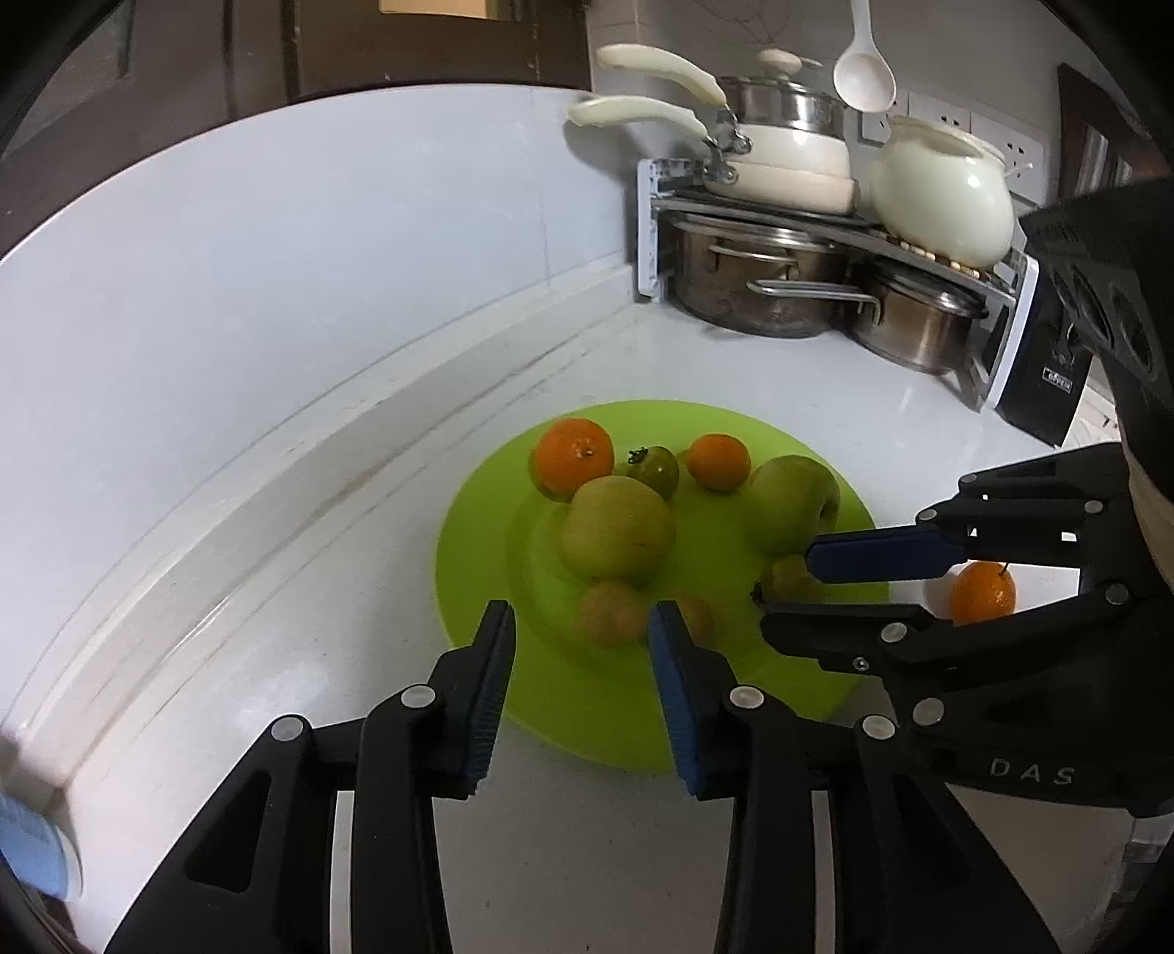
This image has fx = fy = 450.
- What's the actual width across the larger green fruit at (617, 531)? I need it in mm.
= 48
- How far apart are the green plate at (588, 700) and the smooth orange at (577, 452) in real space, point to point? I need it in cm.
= 12.1
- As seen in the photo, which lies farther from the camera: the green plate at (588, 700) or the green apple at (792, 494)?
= green apple
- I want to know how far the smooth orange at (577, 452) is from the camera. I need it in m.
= 0.227
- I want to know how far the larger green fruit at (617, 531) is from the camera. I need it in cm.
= 17.9
